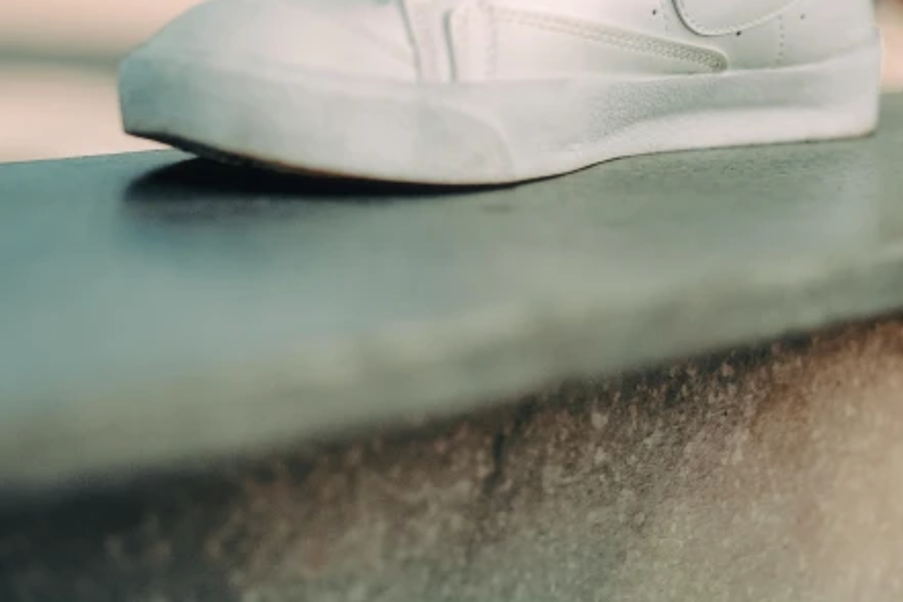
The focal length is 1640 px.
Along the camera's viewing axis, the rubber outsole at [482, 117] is 52.8 centimeters out.
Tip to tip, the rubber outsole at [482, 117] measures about 24.0 centimeters.
